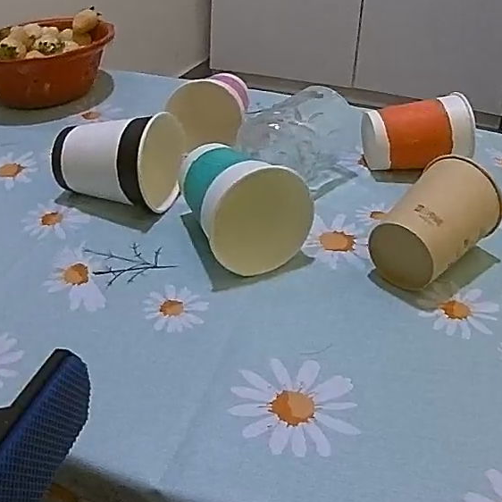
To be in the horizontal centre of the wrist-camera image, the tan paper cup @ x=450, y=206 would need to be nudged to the left.
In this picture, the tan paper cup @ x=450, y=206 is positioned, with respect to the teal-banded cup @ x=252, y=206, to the right.
